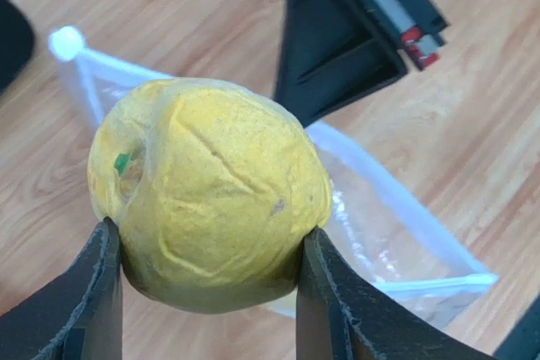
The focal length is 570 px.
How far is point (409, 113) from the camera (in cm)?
52.8
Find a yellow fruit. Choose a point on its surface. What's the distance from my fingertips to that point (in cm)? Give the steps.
Where the fingertips would meet: at (218, 242), depth: about 14.9 cm
Yellow fruit: at (207, 172), depth: about 13.1 cm
Ahead = object depth - fingertip depth = 13.1 - 14.9 = -1.8 cm
Right of the fingertips: about -0.2 cm
Down from the fingertips: about -1.8 cm
Straight-line distance = sqrt(ahead^2 + right^2 + down^2) = sqrt((-1.8)^2 + (-0.2)^2 + (-1.8)^2) = 2.6 cm
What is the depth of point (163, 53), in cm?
52.9
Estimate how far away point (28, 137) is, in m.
0.500
